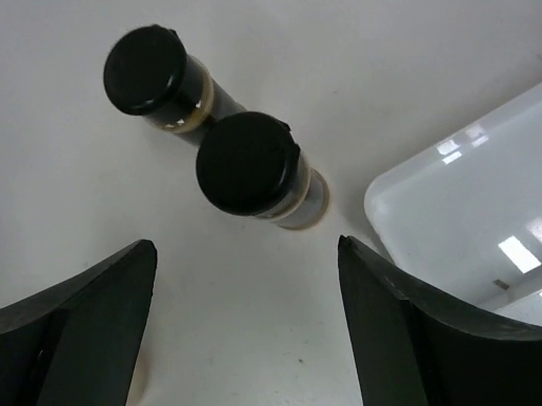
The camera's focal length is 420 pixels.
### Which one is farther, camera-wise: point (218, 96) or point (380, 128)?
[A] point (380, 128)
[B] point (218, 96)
[A] point (380, 128)

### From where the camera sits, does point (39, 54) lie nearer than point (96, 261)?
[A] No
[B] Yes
[A] No

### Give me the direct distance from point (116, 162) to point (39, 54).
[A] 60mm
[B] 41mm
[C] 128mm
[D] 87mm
[C] 128mm

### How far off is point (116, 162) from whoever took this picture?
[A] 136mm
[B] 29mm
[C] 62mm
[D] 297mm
[D] 297mm

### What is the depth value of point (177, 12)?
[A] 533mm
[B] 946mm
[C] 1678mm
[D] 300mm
[D] 300mm

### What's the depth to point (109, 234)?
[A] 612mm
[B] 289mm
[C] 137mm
[B] 289mm

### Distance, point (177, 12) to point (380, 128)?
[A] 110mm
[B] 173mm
[B] 173mm

